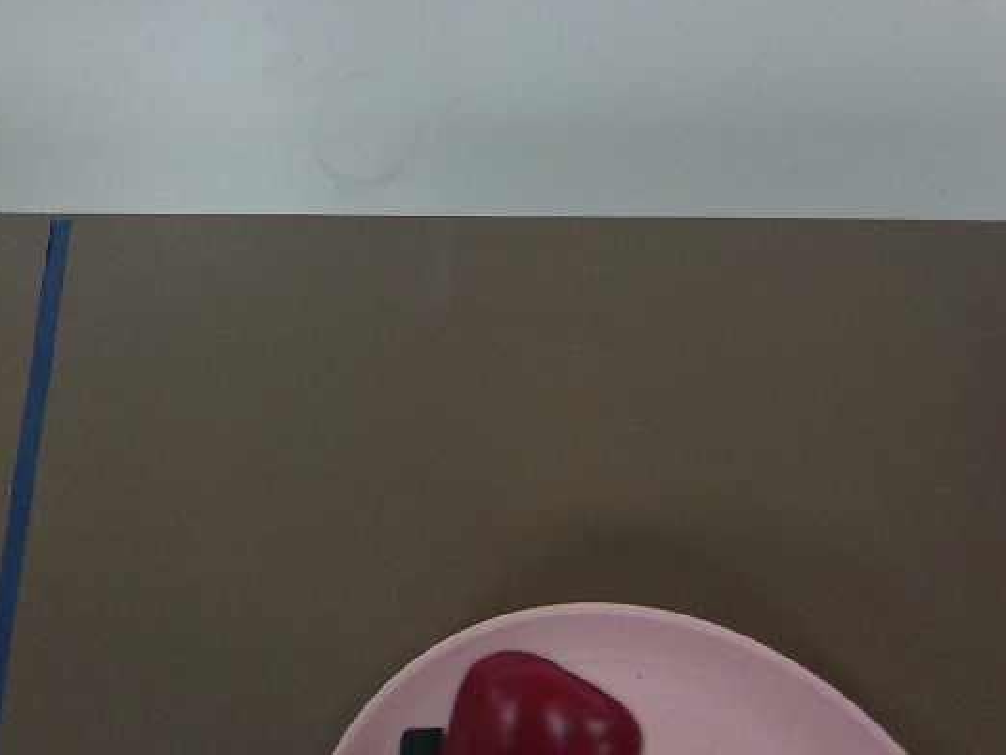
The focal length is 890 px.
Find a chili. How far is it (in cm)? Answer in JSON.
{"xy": [536, 708], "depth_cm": 25.5}
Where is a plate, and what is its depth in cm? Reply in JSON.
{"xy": [733, 681], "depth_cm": 25.8}
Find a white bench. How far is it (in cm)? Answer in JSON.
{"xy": [446, 10], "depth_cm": 44.7}
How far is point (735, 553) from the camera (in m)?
0.277
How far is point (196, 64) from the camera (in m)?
0.487
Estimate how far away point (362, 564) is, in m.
0.312
